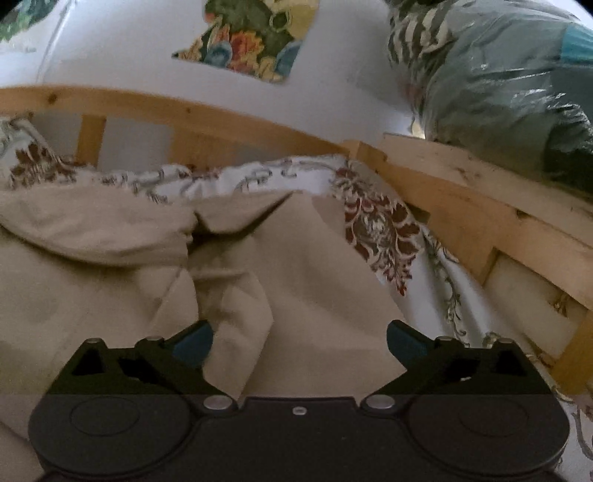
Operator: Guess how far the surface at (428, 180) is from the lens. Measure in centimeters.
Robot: Looking through the camera, the surface at (428, 180) is about 38.6 cm away.
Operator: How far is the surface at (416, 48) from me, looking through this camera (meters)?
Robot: The surface at (416, 48) is at a depth of 0.310 m.
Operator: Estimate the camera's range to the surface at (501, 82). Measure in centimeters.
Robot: The camera is separated from the surface at (501, 82) by 20.5 cm.
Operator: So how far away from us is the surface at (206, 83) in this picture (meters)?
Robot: The surface at (206, 83) lies at roughly 0.429 m from the camera.
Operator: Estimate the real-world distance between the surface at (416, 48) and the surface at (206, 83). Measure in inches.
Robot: The 3D distance between the surface at (416, 48) and the surface at (206, 83) comes to 14.8 in.
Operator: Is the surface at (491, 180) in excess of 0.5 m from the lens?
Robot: nope
